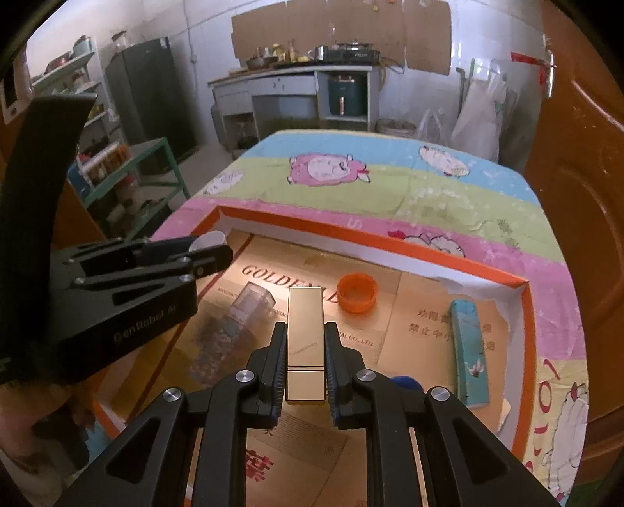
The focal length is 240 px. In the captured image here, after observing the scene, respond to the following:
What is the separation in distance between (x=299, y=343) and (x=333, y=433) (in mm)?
68

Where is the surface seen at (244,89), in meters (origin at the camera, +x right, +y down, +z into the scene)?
(-0.438, -1.234, 1.300)

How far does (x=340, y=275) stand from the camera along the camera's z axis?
19.4 cm

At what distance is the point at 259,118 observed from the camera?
152.1 cm

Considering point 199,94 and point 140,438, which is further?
point 199,94

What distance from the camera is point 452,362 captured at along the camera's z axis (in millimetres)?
134

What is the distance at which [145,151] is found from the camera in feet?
3.329

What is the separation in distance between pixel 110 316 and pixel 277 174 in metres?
0.305

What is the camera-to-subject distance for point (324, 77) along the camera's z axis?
1.143 metres

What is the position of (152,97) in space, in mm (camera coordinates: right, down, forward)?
(-1495, -1633, 1521)

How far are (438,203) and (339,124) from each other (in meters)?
1.428

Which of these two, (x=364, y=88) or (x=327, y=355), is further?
(x=364, y=88)

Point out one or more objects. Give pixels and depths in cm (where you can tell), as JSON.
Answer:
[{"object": "box", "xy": [374, 242], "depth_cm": 18.2}, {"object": "orange cap", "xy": [357, 293], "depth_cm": 17.8}, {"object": "clear ribbed container", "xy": [234, 324]}, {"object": "gold rectangular case", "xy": [305, 343], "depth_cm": 10.7}, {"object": "teal lighter-like tube", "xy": [470, 353], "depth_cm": 12.5}]

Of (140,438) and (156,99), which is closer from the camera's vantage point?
(140,438)

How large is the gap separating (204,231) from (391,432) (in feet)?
0.738

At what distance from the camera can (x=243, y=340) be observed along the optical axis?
0.490 ft

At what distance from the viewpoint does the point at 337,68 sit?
1.005 m

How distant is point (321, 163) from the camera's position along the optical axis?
0.334m
